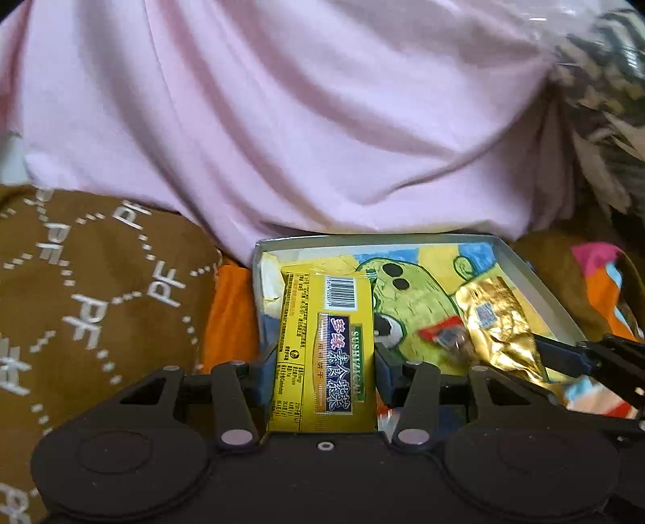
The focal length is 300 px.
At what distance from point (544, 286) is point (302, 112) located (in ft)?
1.190

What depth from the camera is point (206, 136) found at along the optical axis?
0.258 meters

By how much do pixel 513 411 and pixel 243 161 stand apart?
11.75 inches

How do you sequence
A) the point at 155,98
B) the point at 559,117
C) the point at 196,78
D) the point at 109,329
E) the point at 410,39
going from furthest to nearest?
the point at 559,117 → the point at 410,39 → the point at 196,78 → the point at 155,98 → the point at 109,329

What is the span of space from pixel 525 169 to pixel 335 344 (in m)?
0.472

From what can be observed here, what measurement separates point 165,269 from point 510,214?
0.449 meters

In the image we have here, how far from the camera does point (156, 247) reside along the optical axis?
0.680ft

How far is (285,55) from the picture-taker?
9.69 inches

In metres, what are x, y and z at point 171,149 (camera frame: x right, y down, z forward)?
(-0.143, -0.119, 0.235)

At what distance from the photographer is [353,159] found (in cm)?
31.2

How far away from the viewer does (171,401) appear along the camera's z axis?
0.071 metres

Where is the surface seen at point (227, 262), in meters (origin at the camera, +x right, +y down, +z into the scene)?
(-0.103, -0.016, 0.302)

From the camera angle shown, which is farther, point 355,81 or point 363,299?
point 355,81

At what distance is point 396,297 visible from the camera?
0.322 m

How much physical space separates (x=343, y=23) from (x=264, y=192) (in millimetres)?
216

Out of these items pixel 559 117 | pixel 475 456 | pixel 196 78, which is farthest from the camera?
pixel 559 117

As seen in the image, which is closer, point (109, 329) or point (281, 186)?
point (109, 329)

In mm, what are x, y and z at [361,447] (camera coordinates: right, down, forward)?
(8, 36, 57)

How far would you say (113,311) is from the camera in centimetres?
15.9

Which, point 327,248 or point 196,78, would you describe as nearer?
point 196,78

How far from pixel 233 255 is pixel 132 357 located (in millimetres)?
167

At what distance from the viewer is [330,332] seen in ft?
0.478

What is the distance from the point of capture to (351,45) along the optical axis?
25.9cm
